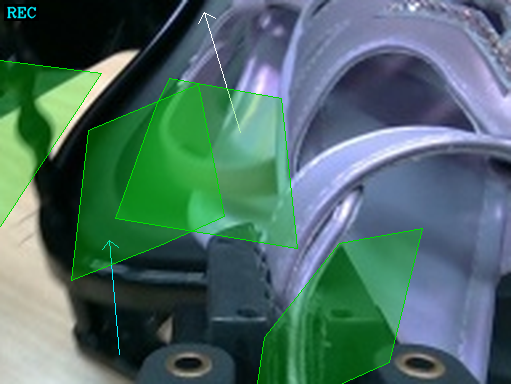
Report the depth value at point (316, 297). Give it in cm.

8.8 centimeters

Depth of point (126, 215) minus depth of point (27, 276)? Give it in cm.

-10.4 centimeters

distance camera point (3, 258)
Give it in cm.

40.2 centimeters

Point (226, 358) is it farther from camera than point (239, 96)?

No

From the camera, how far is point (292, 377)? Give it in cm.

8.3 centimeters

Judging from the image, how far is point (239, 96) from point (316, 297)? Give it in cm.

17.7 centimeters

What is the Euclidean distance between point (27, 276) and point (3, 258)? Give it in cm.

3.0 centimeters

